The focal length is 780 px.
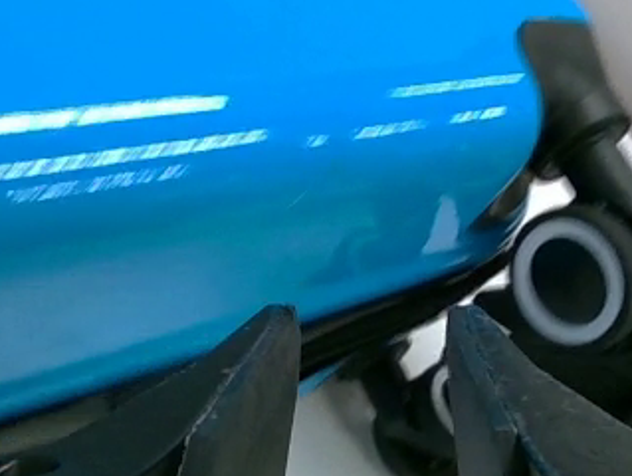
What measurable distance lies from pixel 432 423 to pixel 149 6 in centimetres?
25.1

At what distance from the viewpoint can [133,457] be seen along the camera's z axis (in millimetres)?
78

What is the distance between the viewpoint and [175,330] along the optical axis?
0.727 ft

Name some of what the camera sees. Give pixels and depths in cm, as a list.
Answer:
- blue shell (117, 44): 18.8 cm
- wheel (577, 278): 26.9 cm

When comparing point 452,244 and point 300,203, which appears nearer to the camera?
point 300,203

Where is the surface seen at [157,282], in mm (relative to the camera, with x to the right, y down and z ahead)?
(-40, 11, 203)

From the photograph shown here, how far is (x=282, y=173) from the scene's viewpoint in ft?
0.67

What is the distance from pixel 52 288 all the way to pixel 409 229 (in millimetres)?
113

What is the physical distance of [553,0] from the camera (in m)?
0.28

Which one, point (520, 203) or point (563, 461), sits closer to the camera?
point (563, 461)

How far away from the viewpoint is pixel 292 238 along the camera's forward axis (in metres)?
0.22

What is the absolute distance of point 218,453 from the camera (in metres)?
0.09

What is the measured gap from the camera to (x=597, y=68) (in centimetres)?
27.3

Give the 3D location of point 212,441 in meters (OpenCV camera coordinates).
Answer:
(-0.011, 0.022, 0.086)

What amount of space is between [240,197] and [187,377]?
9.7 centimetres

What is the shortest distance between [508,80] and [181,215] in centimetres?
11.9

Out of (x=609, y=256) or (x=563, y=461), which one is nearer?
(x=563, y=461)

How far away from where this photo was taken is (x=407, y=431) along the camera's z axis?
38.8 centimetres
